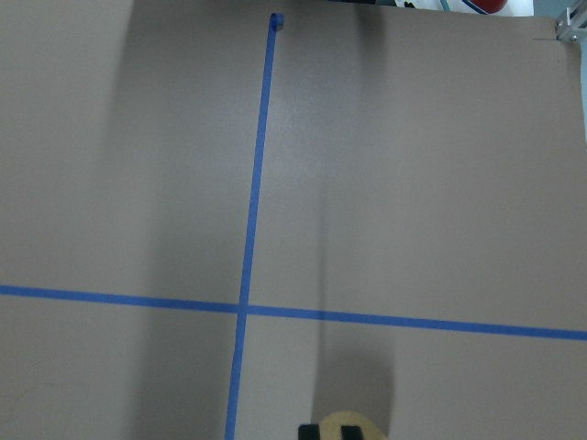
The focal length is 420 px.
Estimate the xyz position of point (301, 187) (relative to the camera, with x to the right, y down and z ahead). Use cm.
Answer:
(0.8, -3.7, 49.6)

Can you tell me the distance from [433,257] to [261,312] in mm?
203

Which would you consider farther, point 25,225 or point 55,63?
point 55,63

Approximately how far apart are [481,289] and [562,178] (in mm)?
171

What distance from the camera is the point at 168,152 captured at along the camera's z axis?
0.501m

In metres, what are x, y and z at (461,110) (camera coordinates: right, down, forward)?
(0.205, -0.133, 0.521)

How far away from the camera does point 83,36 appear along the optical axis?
530 millimetres

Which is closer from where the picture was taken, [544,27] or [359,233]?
[359,233]

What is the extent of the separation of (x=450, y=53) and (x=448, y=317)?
327mm

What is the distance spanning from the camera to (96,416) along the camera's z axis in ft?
1.440

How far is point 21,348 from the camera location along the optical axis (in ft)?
1.478

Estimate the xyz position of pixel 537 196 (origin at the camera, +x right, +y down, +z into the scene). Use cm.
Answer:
(28.6, -2.6, 50.0)

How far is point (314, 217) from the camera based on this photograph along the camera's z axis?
0.489m

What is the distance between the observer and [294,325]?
1.519ft

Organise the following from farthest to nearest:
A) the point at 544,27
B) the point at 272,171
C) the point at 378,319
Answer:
the point at 544,27
the point at 272,171
the point at 378,319

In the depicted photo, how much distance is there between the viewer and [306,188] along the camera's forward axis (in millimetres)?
496

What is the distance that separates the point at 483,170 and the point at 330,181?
0.603 ft

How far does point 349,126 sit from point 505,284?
256mm

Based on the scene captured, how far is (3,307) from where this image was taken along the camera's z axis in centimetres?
45.9

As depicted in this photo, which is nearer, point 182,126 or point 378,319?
point 378,319

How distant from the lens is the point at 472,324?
0.468 metres

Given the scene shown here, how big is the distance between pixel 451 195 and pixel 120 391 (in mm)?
426

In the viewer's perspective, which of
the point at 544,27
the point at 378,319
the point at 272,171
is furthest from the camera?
the point at 544,27
